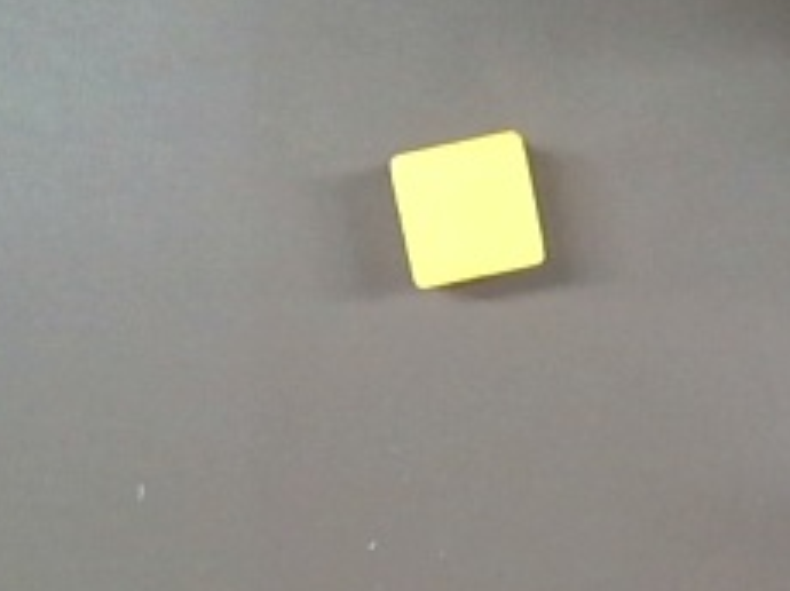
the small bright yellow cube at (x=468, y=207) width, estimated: 4.8 cm.
